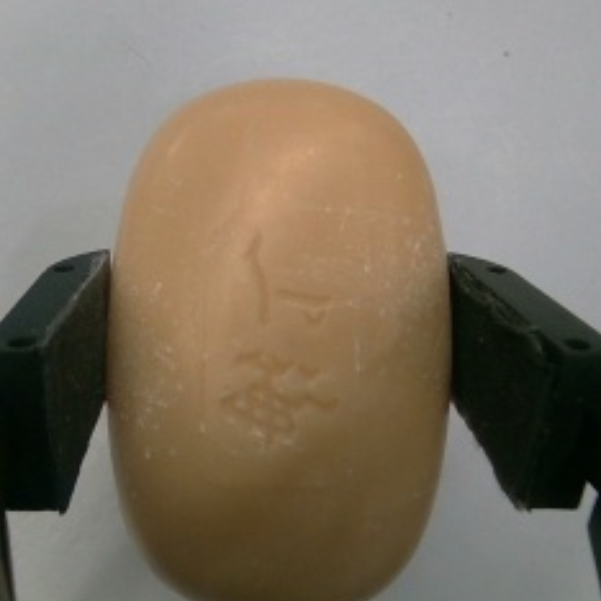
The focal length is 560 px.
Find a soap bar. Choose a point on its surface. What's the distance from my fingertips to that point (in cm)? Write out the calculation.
Where the fingertips would meet: at (263, 281), depth ≈ 10.8 cm
Soap bar: at (278, 360), depth ≈ 7.8 cm
Forward = object depth − fingertip depth = 7.8 − 10.8 = -3.0 cm
Right of the fingertips ≈ 0.1 cm
Down from the fingertips ≈ 1.2 cm
Total distance = √(forward² + right² + down²) = √((-3.0)² + 0.1² + 1.2²) = 3.2 cm
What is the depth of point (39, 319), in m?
0.08
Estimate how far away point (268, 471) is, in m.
0.08
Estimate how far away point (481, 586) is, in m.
0.14
